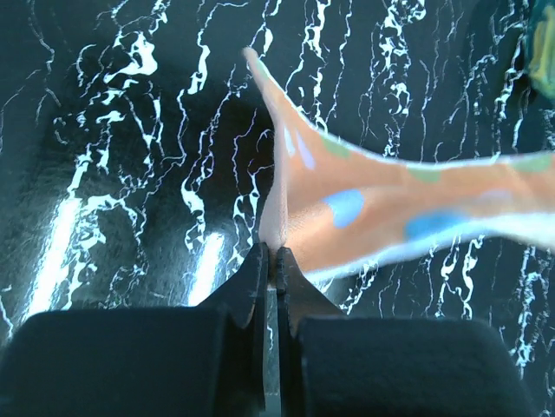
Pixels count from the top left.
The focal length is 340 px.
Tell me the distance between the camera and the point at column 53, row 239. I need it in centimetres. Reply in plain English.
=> Its depth is about 28.5 cm.
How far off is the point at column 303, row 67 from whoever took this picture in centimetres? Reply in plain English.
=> 37.4 cm or so.
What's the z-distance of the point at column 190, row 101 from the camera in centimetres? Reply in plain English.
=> The depth is 32.8 cm.
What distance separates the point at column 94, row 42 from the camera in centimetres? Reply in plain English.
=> About 29.7 cm from the camera.
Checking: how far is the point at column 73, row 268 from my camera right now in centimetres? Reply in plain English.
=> It's 29.0 cm away.
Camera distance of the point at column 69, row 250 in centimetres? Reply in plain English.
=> About 28.9 cm from the camera.
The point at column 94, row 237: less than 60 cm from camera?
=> Yes.
